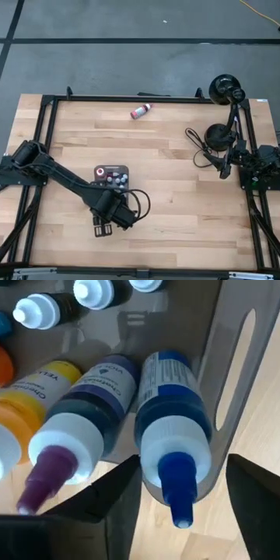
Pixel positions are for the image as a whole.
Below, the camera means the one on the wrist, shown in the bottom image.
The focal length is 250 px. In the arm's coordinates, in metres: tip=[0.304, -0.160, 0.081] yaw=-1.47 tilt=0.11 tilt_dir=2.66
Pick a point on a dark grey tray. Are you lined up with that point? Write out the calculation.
Dark grey tray: at (214, 327)
Spot straight below the gripper: (177, 466)
Offset right in the image ~ 0.024 m
Offset up in the image ~ 0.050 m
Image right, in the arm's axes = (cos(yaw), sin(yaw)) = (cos(-1.47), sin(-1.47)) = (0.101, -0.995)
Image up, in the arm's axes = (-sin(yaw), cos(yaw)) = (0.995, 0.101)
Move = offset right * image right + offset up * image up = 0.024 * (0.101, -0.995) + 0.050 * (0.995, 0.101) = (0.052, -0.019) m
Target = tip + move = (0.304, -0.160) + (0.052, -0.019) = (0.356, -0.179) m
Length of the move = sqrt(0.052**2 + (-0.019)**2) = 0.055 m
Lined up (within 0.02 m)? 0.055 >= 0.02, so no
